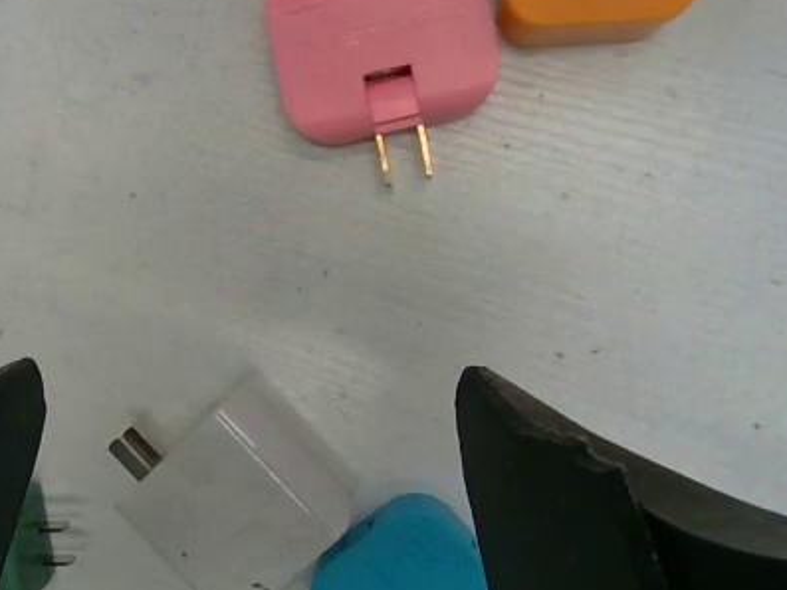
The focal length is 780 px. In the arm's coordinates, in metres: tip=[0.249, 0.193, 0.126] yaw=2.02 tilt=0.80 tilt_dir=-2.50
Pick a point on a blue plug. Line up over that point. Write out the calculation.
Blue plug: pixel (401, 585)
Going straight down, the gripper lands at: (330, 313)
Offset right in the picture ≈ 0.026 m
Offset up in the picture ≈ -0.087 m
Picture right, in the arm's axes = (cos(yaw), sin(yaw)) = (cos(2.02), sin(2.02)) = (-0.434, 0.901)
Picture up, in the arm's axes = (-sin(yaw), cos(yaw)) = (-0.901, -0.434)
Move = offset right × picture right + offset up × picture up = 0.026 × (-0.434, 0.901) + (-0.087) × (-0.901, -0.434) = (0.067, 0.061) m
New position = tip + move = (0.249, 0.193) + (0.067, 0.061) = (0.316, 0.254) m
Length of the move = √(0.067² + 0.061²) = 0.091 m
Lined up already (within 0.02 m)? 0.091 ≥ 0.02, so no
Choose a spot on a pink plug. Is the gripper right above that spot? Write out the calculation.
Pink plug: pixel (379, 18)
Going straight down, the gripper lands at: (330, 313)
Offset right in the picture ≈ 0.017 m
Offset up in the picture ≈ 0.090 m
Picture right, in the arm's axes = (cos(yaw), sin(yaw)) = (cos(2.02), sin(2.02)) = (-0.434, 0.901)
Picture up, in the arm's axes = (-sin(yaw), cos(yaw)) = (-0.901, -0.434)
Move = offset right × picture right + offset up × picture up = 0.017 × (-0.434, 0.901) + 0.090 × (-0.901, -0.434) = (-0.088, -0.024) m
New position = tip + move = (0.249, 0.193) + (-0.088, -0.024) = (0.161, 0.169) m
Length of the move = √((-0.088)² + (-0.024)²) = 0.091 m
Lined up (within 0.02 m)? 0.091 ≥ 0.02, so no
